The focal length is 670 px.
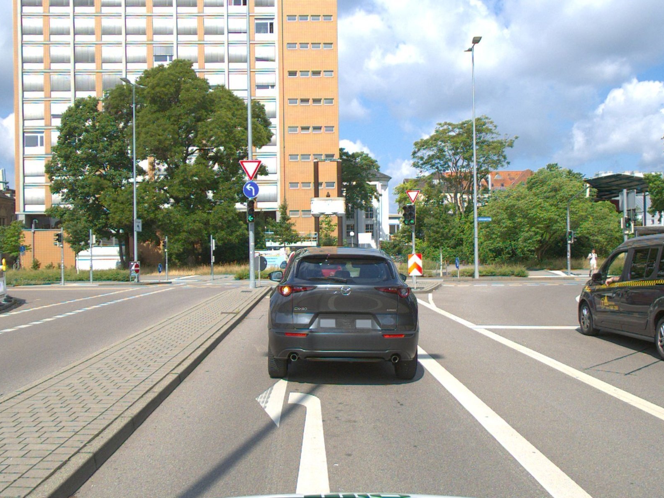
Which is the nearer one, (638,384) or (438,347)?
(638,384)

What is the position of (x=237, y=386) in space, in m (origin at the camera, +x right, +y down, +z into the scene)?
(-1.06, 1.47, 7.50)

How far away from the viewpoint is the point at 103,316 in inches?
634

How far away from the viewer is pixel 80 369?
25.4 ft

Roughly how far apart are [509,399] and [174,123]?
59.2m

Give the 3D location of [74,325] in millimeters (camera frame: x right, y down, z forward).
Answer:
(-5379, 1535, 13914)

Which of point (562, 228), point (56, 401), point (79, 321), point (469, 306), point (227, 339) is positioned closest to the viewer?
point (56, 401)

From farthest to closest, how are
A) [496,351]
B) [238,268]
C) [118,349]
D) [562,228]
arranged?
[238,268], [562,228], [496,351], [118,349]

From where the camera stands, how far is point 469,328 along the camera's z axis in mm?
13316

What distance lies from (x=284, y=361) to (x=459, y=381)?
2090 mm

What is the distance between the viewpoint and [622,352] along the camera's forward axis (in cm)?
1032

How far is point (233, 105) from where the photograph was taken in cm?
6920

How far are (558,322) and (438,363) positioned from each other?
255 inches

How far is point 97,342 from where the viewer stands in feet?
36.4

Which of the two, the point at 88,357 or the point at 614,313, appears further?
the point at 614,313

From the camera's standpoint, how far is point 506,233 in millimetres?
56332

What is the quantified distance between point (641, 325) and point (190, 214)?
55.7 m

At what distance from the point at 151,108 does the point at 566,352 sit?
5872 cm

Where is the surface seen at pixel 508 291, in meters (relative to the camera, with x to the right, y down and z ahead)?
(6.44, 1.48, 24.65)

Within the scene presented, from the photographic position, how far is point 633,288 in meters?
11.0

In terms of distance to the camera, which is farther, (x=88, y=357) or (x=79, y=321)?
(x=79, y=321)

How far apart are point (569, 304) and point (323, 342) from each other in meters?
14.2

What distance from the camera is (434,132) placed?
3084 inches
